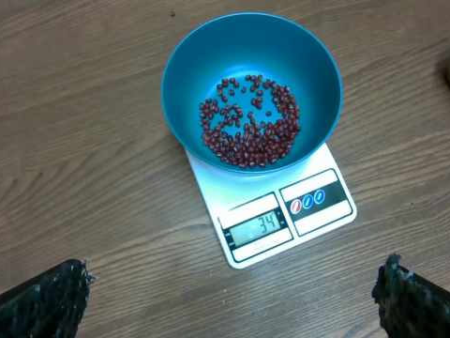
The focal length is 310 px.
(1) From the wrist camera's point of view, how high or low is the blue bowl @ [255, 43] relative to the gripper's aim in metres? Roughly is fine. Answer in JSON. Positive means up.
Solution: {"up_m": 0.05}
(2) Looking down the gripper's axis, how far ahead of the tips is the white scale @ [274, 209] in metres? Roughly is fine. Answer in JSON.
Solution: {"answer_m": 0.21}
(3) How far across, left or right, is the blue bowl @ [255, 43] from the jaws in metres? Roughly is fine. Answer in JSON. Positive means right.
Solution: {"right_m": 0.02}
(4) How far left or right of the fingertips is the white scale @ [274, 209] in metres? Roughly is fine. Answer in JSON. Count right as positive.
Solution: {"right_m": 0.04}
